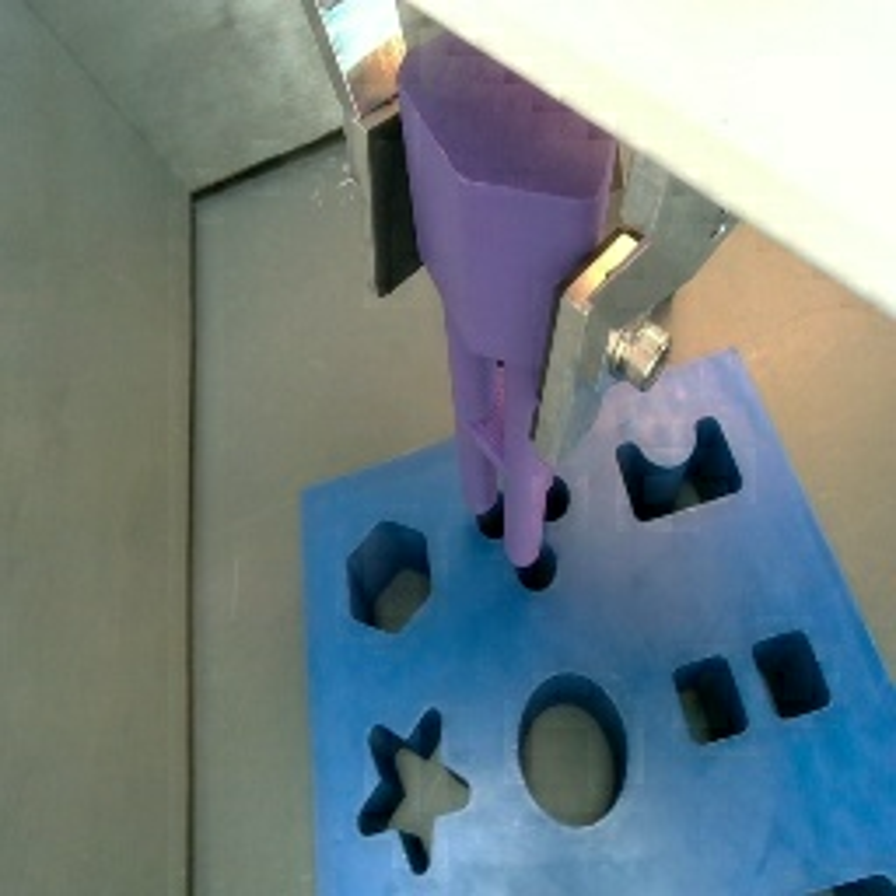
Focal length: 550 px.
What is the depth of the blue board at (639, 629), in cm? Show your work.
Real size ≈ 23.1 cm
Opposite edges: (310, 644), (859, 620)
Size in pixels = √((859 − 310)² + (644 − 620)²) = 550 px
Distance from the camera = focal length × real size ÷ size in pixels = 550 × 23.1 ÷ 550 = 23.1 cm
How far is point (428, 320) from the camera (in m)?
0.379
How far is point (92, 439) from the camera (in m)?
0.320
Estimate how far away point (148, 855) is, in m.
0.256
